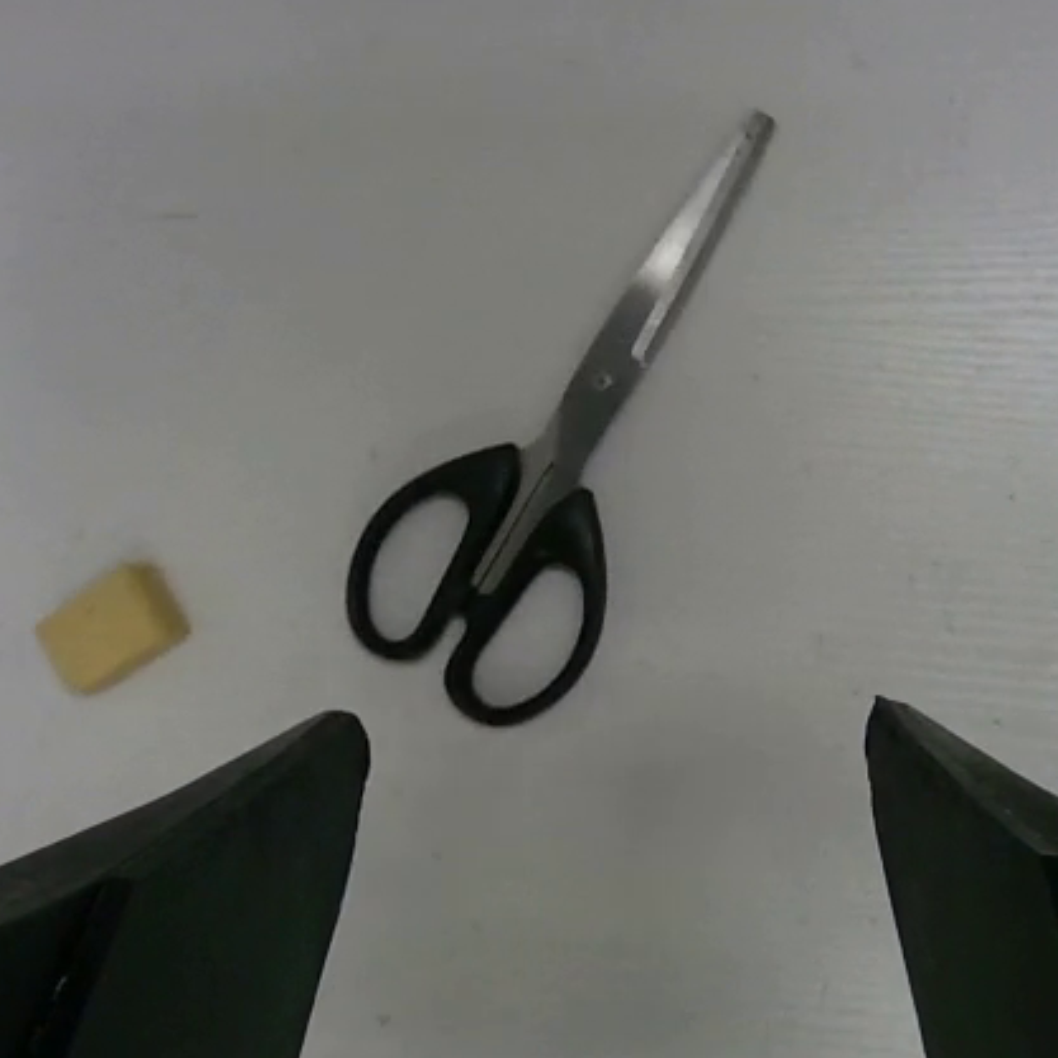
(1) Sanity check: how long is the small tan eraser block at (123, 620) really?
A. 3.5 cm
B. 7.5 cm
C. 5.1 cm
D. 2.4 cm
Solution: A
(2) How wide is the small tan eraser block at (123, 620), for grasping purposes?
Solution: 2.4 cm
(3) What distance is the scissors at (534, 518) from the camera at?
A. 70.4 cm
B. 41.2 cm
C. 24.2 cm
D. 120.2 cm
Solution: C
